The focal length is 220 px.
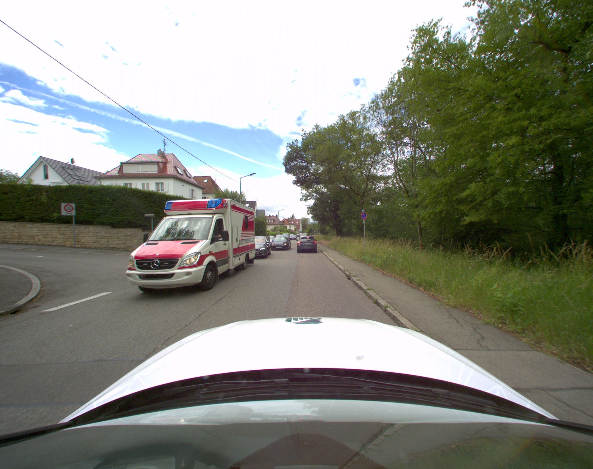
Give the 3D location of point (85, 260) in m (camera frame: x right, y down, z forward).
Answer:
(-11.30, 1.43, 11.67)

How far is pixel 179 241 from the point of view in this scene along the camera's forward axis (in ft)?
18.6

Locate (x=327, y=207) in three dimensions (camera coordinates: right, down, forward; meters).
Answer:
(4.16, -3.87, 33.72)

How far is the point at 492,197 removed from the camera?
695 cm

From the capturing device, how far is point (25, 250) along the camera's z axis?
578 inches

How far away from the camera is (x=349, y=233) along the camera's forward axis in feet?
126

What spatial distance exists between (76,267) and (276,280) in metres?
9.44

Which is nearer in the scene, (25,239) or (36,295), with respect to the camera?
(36,295)

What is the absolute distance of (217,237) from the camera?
668 cm

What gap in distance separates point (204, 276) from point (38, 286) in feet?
18.0

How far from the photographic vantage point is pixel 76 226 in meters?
16.0

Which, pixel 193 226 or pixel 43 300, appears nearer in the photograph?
pixel 43 300

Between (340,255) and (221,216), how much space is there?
30.7 feet

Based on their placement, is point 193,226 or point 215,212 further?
point 193,226

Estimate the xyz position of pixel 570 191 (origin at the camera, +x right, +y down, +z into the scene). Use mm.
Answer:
(7243, -1112, 5968)

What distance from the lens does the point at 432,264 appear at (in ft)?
21.1

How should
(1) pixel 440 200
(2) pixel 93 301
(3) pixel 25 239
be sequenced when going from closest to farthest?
(2) pixel 93 301 < (1) pixel 440 200 < (3) pixel 25 239

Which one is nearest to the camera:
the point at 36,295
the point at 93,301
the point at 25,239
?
the point at 93,301

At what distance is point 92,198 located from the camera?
1586cm

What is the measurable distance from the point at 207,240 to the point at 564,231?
12.3 m

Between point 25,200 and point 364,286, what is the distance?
2358cm

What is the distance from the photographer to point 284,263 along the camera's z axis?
11.9 meters

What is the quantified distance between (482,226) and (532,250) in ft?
7.96
